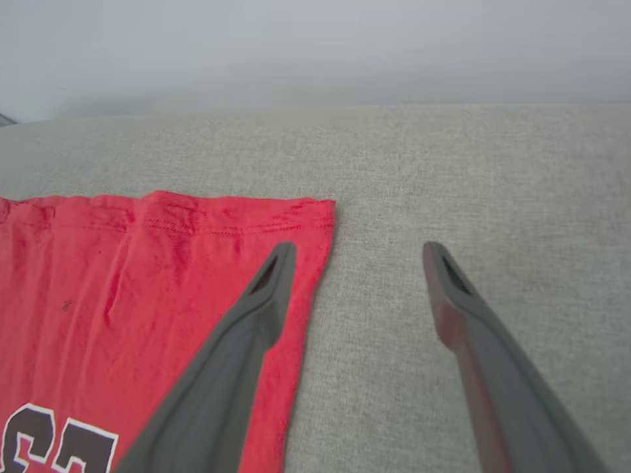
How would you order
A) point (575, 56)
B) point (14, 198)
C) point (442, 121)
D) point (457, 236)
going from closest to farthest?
point (457, 236), point (442, 121), point (575, 56), point (14, 198)

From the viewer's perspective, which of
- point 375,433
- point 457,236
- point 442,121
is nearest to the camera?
point 375,433

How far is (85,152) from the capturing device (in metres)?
0.35

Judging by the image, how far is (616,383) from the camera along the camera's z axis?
0.13 meters

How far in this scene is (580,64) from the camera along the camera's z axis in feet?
0.92

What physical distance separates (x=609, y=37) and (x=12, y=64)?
31.98 inches

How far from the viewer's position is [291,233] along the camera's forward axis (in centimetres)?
21.5

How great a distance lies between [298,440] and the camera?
164 mm

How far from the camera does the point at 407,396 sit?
0.509 ft

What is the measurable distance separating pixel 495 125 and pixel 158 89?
47.7 centimetres

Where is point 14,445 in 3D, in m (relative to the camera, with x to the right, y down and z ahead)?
(-0.194, 0.135, 0.218)

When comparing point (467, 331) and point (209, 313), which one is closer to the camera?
point (467, 331)

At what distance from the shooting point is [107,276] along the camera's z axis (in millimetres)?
248

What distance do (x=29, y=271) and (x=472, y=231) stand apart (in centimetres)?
33.9

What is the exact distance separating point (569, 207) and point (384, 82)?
0.27 m

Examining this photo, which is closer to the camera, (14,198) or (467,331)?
(467,331)

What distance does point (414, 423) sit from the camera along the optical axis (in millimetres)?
150

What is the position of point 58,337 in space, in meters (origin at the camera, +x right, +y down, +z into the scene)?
(-0.178, 0.071, 0.240)

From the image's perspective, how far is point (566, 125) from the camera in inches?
7.70

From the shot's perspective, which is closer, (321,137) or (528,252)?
(528,252)

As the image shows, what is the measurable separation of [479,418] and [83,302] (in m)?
0.27

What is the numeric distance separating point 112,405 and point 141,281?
0.08 metres

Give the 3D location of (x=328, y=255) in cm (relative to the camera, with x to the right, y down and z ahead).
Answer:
(0.8, 1.2, 20.2)
